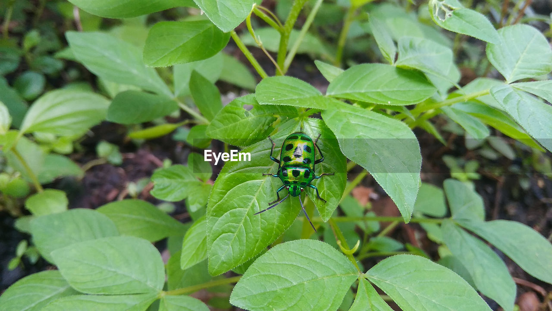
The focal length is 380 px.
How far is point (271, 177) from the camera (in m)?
0.082
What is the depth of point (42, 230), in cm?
10.4
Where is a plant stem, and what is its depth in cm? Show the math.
Position in the image: (202, 286)
Endpoints: (164, 294), (240, 277)
Apparent size = sqrt((240 - 164)^2 + (294 - 277)^2) = 78 px
Actual size ≈ 2.0 cm
Depth = focal length * actual size / apparent size = 380 * 2.0 / 78 = 9.7 cm
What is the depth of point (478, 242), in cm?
10.8
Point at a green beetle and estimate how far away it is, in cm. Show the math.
Position in the image: (296, 167)
Endpoints: (301, 131), (314, 230)
Apparent size = sqrt((314 - 301)^2 + (230 - 131)^2) = 100 px
Actual size ≈ 2.1 cm
Depth = focal length * actual size / apparent size = 380 * 2.1 / 100 = 8.0 cm
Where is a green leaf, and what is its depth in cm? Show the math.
Position in the image: (256, 196)
Endpoints: (208, 249), (334, 137)
Apparent size = sqrt((334 - 208)^2 + (249 - 137)^2) = 169 px
Actual size ≈ 3.4 cm
Depth = focal length * actual size / apparent size = 380 * 3.4 / 169 = 7.6 cm
